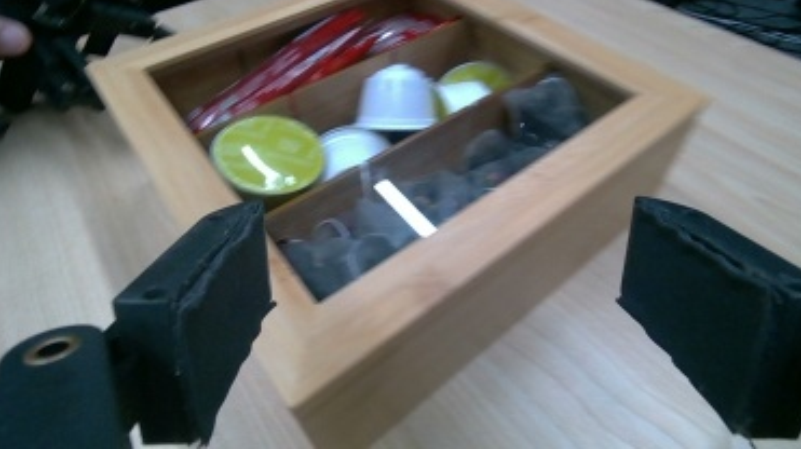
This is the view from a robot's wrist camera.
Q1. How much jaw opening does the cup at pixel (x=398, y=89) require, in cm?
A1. The cup at pixel (x=398, y=89): about 4.0 cm.

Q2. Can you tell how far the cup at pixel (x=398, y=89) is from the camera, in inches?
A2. The depth is 10.1 in.

